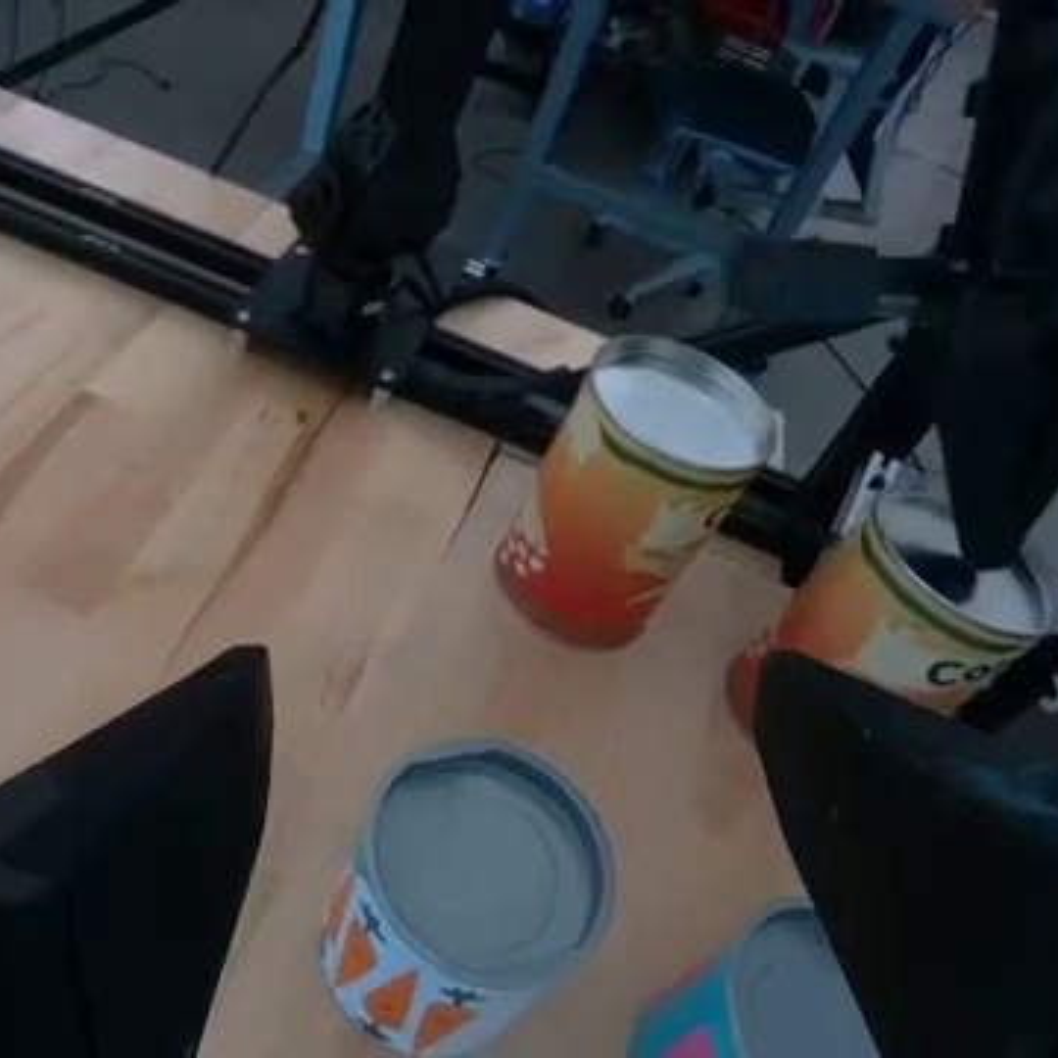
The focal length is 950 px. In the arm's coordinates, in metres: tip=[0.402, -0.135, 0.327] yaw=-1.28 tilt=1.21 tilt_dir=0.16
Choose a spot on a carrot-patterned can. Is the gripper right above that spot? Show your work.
Carrot-patterned can: at (468, 880)
Going straight down, the gripper lands: below the picture
Offset right in the picture ≈ 0.039 m
Offset up in the picture ≈ 0.050 m
Picture right, in the arm's axes = (cos(yaw), sin(yaw)) = (cos(-1.28), sin(-1.28)) = (0.287, -0.958)
Picture up, in the arm's axes = (-sin(yaw), cos(yaw)) = (0.958, 0.287)
Move = offset right × picture right + offset up × picture up = 0.039 × (0.287, -0.958) + 0.050 × (0.958, 0.287) = (0.059, -0.023) m
Goal = tip + move = (0.402, -0.135) + (0.059, -0.023) = (0.461, -0.158) m
Distance to move = √(0.059² + (-0.023)²) = 0.063 m
Lined up (within 0.02 m)? 0.063 ≥ 0.02, so no
